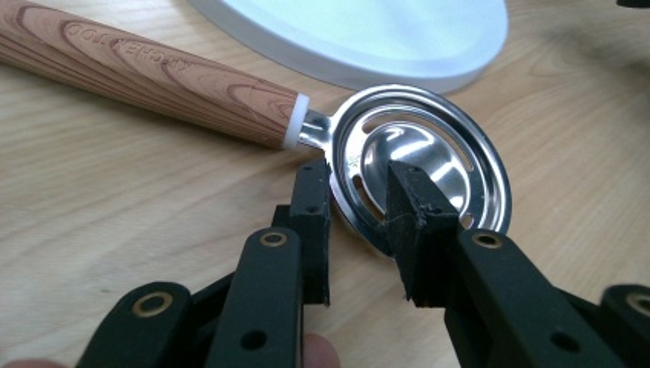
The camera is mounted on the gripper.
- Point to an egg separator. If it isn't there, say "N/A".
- (411, 143)
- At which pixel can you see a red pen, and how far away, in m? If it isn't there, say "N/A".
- N/A
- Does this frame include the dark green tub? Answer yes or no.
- no
